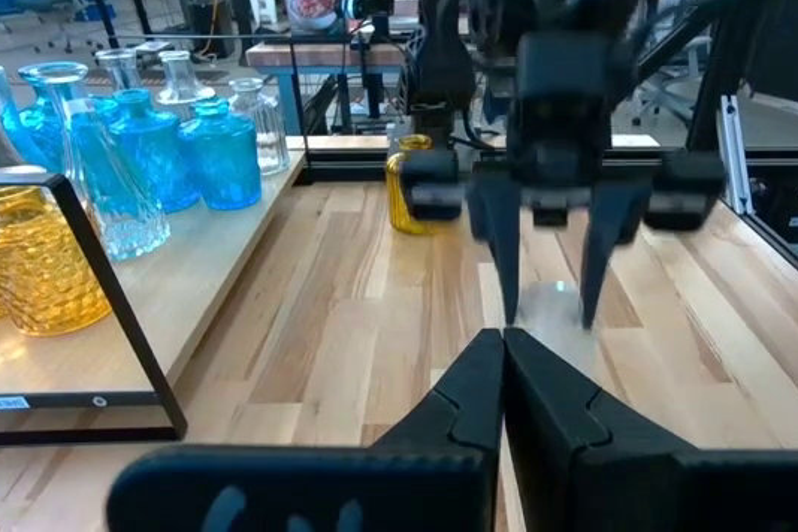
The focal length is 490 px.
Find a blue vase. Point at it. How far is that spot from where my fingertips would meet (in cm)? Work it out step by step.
Where the fingertips would meet: pixel (506, 351), depth: about 11.0 cm
Blue vase: pixel (217, 135), depth: about 44.0 cm
Ahead = object depth - fingertip depth = 44.0 - 11.0 = 33.0 cm
Right of the fingertips: about -23.4 cm
Down from the fingertips: about -14.0 cm
Straight-line distance = sqrt(ahead^2 + right^2 + down^2) = sqrt(33.0^2 + (-23.4)^2 + (-14.0)^2) = 42.8 cm
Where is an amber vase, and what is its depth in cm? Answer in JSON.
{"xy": [38, 280], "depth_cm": 30.8}
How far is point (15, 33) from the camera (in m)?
4.416
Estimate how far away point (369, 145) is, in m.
0.714
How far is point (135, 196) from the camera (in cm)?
40.3
